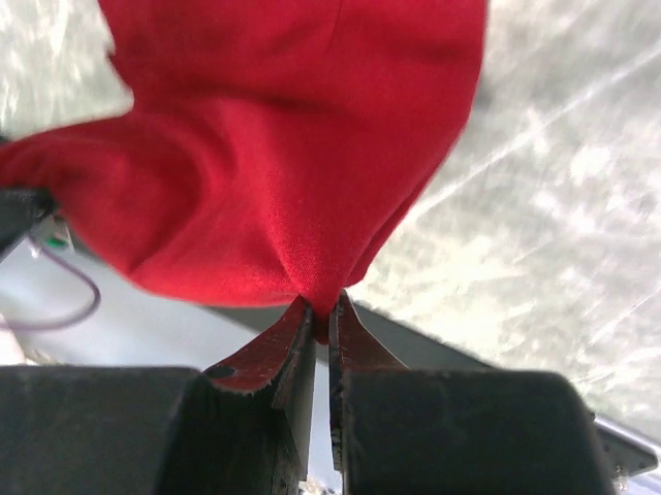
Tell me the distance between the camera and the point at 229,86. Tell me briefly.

Depth: 259 millimeters.

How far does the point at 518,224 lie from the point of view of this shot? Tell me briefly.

Close to 287 millimeters.

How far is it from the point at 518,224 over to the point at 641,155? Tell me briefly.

Around 81 millimeters.

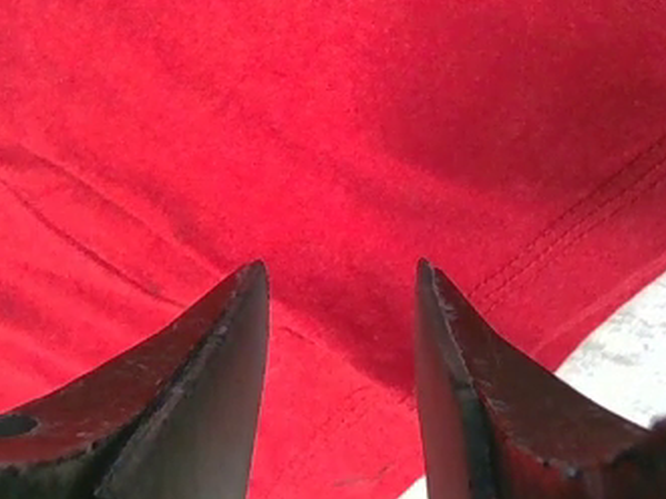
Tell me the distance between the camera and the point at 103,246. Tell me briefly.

Depth: 211 millimeters.

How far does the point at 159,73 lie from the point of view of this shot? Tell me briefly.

Close to 179 millimeters.

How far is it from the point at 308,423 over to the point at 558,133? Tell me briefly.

Around 128 millimeters.

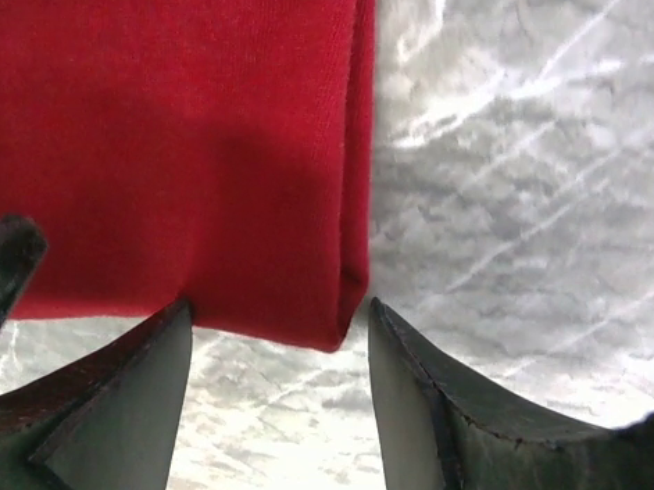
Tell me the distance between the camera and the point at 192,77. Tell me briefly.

Depth: 118 millimeters.

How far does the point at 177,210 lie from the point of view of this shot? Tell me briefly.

Close to 138 millimeters.

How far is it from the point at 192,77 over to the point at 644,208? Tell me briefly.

Around 103 millimeters.

